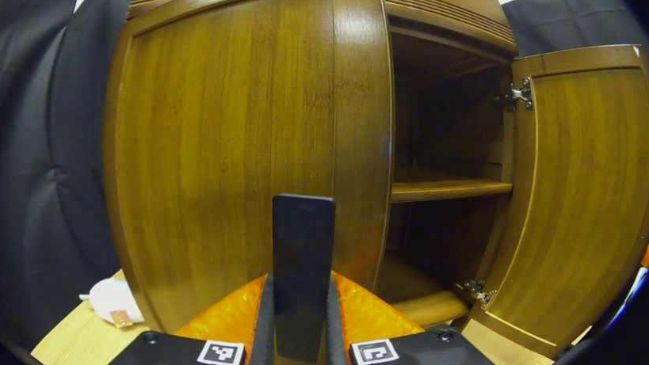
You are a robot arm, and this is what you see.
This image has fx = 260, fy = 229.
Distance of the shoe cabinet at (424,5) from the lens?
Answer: Measured from the camera, the shoe cabinet at (424,5) is 229 mm away.
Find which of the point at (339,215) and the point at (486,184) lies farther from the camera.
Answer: For the point at (339,215) versus the point at (486,184), the deeper object is the point at (486,184).
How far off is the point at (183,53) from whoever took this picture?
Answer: The image puts the point at (183,53) at a depth of 150 mm.
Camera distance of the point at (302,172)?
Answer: The point at (302,172) is at a depth of 156 mm.
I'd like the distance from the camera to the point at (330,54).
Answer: The point at (330,54) sits 139 mm from the camera.
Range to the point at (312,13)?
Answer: The distance from the camera to the point at (312,13) comes out to 132 mm.
